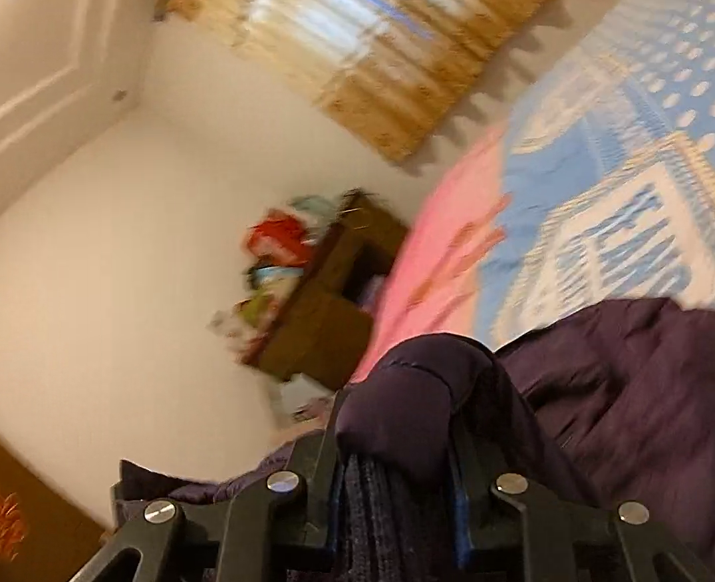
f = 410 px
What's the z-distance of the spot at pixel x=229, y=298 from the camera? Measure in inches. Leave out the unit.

91.7

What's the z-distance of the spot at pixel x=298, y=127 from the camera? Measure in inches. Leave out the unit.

92.7

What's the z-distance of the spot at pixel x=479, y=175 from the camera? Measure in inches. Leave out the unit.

40.8

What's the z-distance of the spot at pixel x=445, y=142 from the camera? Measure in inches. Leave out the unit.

83.5

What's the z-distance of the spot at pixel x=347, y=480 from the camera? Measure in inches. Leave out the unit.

3.4

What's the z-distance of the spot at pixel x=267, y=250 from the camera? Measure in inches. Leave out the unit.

94.5

